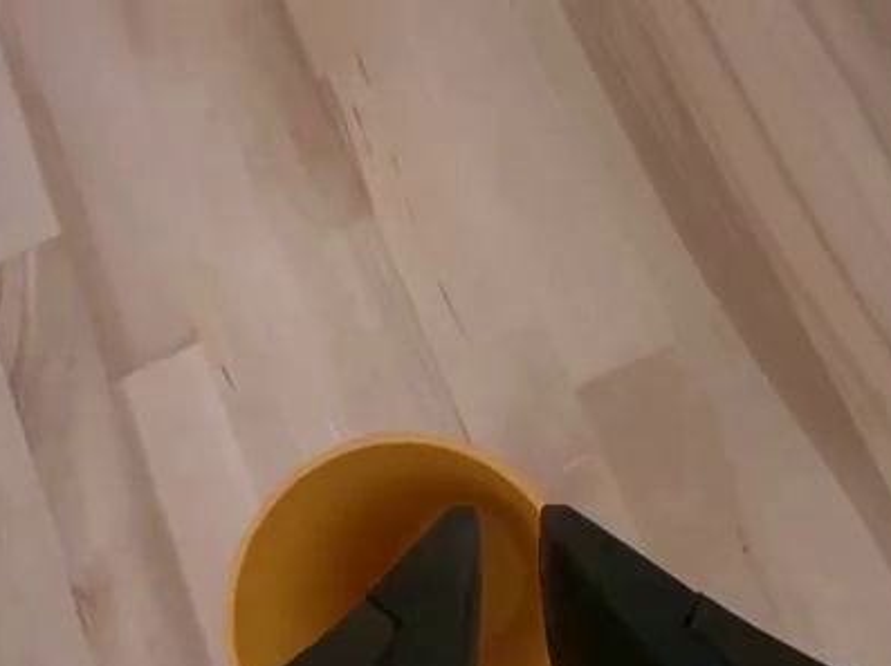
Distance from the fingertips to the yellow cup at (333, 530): 11 cm.
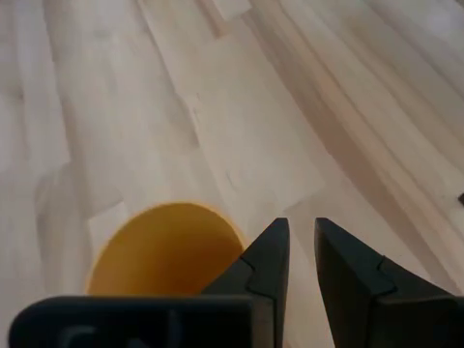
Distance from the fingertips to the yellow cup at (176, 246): 13 cm.
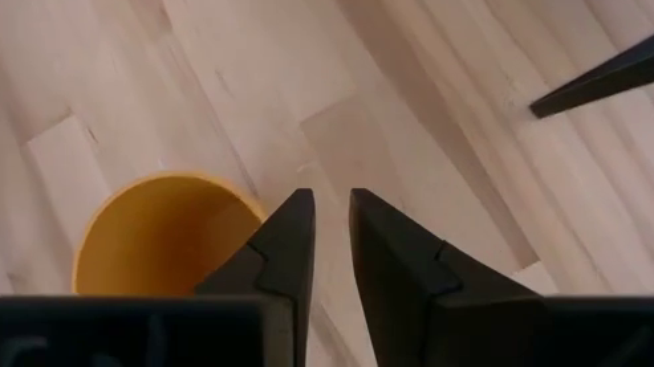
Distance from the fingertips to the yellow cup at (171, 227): 16 cm.
